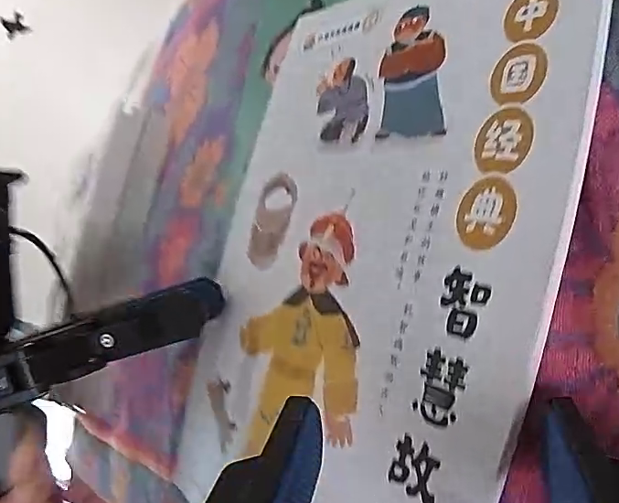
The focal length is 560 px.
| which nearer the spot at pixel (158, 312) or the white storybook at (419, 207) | white storybook at (419, 207) |
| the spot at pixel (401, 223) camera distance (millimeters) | 157 |
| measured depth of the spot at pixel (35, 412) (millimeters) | 245 |
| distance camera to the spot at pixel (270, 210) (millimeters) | 228 |
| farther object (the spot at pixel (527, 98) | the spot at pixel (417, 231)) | spot at pixel (417, 231) |
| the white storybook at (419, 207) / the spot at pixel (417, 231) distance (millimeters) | 7 |
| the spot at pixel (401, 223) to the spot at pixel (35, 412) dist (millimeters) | 203 |
